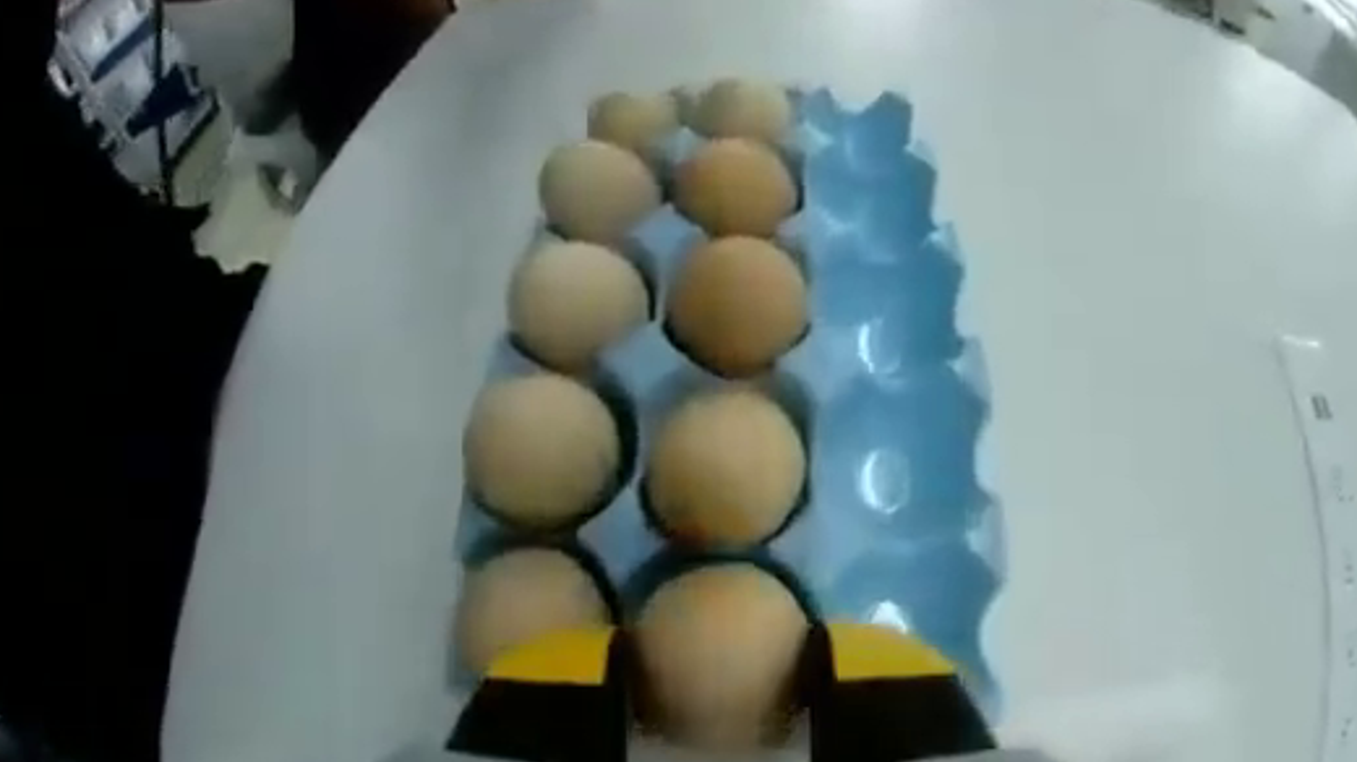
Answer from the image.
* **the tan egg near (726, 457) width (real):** 3.7 cm
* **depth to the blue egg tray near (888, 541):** 13.3 cm
